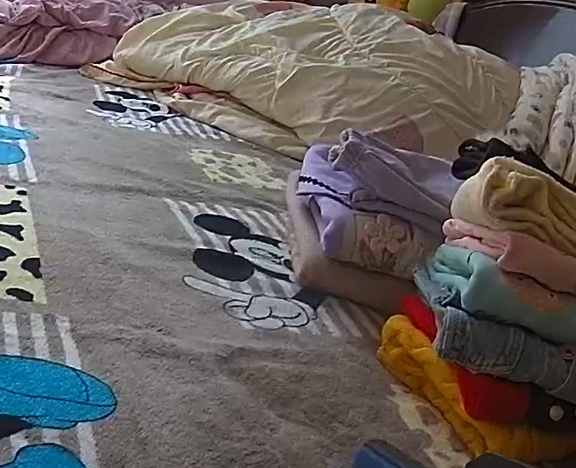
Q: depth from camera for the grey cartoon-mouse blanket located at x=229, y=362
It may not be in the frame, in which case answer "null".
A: 53.9 cm
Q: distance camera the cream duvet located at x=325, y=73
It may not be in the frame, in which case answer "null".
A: 114.6 cm
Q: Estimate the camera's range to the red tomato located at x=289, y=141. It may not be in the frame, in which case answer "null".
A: null
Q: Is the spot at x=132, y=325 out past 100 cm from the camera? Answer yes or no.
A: no
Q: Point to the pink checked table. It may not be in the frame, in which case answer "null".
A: null
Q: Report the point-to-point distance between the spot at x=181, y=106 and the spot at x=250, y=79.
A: 14.3 cm
